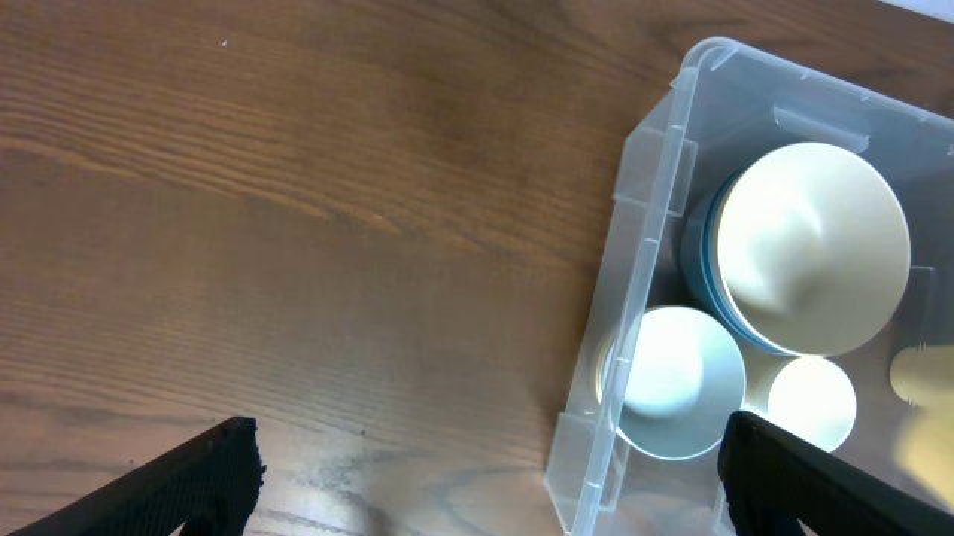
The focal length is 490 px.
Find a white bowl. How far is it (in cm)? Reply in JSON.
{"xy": [810, 225], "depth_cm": 41.6}
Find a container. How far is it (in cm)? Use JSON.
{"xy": [750, 103], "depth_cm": 38.8}
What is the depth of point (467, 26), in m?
0.451
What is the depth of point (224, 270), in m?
0.402
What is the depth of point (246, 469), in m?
0.091
